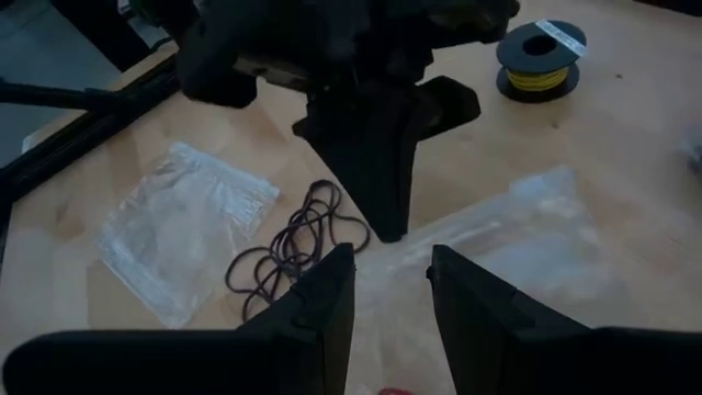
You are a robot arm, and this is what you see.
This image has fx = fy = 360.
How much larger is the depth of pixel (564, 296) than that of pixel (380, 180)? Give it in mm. 39 mm
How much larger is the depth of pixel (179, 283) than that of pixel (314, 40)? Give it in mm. 189 mm
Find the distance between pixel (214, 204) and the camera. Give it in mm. 366 mm
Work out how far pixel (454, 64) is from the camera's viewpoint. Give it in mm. 367 mm
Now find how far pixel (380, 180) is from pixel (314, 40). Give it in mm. 73 mm
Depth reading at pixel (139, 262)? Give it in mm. 356 mm
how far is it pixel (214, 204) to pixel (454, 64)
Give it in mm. 287 mm
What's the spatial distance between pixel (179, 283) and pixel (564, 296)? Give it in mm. 310 mm
